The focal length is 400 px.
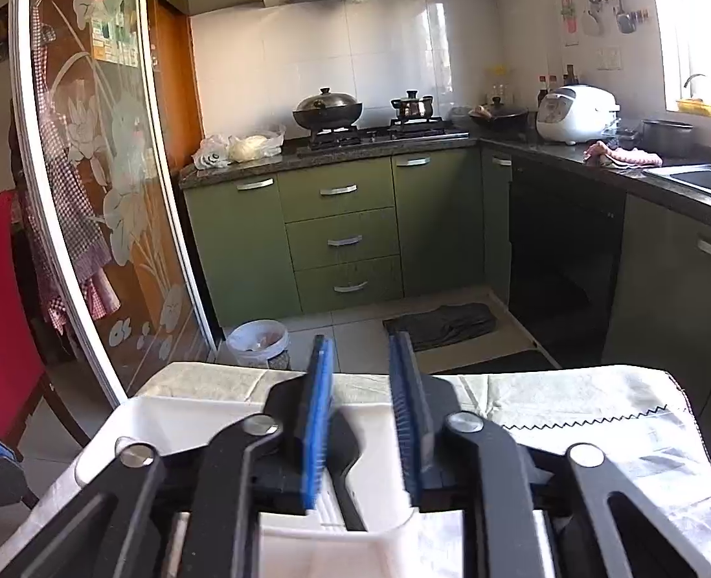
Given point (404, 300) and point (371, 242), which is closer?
point (371, 242)

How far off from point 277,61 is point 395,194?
0.97 metres

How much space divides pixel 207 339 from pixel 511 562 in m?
1.77

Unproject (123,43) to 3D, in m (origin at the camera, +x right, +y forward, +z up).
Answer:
(-0.789, 0.985, 0.803)

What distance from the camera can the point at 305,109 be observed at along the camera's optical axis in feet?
5.22

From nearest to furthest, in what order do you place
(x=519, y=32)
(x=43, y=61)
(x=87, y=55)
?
(x=43, y=61) → (x=87, y=55) → (x=519, y=32)

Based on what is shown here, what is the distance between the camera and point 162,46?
1333mm

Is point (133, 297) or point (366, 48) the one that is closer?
point (133, 297)

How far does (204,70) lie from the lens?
1.75 metres

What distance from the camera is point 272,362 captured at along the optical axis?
1.45 meters

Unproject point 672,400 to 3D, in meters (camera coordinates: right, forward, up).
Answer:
(0.305, 0.285, -0.116)

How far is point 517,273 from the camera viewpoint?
1.48 m

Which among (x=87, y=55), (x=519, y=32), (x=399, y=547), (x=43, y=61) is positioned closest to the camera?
(x=399, y=547)

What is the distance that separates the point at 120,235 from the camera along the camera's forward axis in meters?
0.99

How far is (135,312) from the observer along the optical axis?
103.6 cm

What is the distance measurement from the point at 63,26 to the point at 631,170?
4.767 ft

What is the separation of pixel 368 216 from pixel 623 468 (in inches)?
58.16

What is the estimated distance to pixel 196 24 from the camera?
5.338 feet

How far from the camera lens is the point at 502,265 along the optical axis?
1629 mm

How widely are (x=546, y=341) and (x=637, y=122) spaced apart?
0.89 m

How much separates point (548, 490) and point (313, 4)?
2.21m

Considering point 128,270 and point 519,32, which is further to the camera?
point 519,32

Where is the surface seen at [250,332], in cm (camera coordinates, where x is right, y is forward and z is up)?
(-42.1, 156.4, -17.7)
